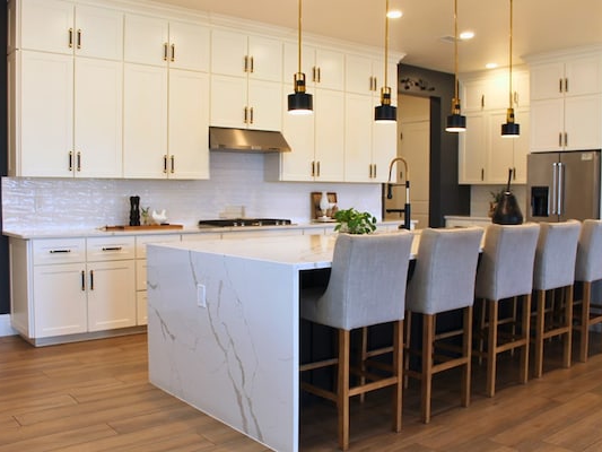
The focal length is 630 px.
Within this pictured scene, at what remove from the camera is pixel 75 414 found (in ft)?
11.2

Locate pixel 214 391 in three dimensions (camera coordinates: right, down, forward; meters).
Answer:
(-0.47, 0.89, 3.35)

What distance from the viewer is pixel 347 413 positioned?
2939 mm

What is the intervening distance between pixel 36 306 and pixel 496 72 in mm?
6313

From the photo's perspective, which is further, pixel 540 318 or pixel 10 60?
pixel 10 60

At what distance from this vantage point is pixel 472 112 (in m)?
8.51

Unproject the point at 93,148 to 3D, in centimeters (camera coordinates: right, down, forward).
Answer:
(-174, -65, 521)

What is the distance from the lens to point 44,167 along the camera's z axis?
4.98 m

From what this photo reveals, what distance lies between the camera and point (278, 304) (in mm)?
2853

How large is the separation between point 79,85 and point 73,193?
961 mm

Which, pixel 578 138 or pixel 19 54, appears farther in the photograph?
pixel 578 138

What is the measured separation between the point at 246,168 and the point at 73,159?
6.28ft

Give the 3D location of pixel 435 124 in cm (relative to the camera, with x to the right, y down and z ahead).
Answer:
(179, -135, 836)

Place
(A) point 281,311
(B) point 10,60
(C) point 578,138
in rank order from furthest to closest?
(C) point 578,138 > (B) point 10,60 > (A) point 281,311

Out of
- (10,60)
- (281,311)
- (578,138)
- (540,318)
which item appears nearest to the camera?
(281,311)

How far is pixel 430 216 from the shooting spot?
335 inches

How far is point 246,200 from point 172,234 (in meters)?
1.25

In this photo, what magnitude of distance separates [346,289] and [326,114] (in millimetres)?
4138

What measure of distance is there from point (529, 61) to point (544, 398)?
5062 millimetres

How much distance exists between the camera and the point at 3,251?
17.1 feet

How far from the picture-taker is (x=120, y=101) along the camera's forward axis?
17.5ft

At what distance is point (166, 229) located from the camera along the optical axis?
5.46 m

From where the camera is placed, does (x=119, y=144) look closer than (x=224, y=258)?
No
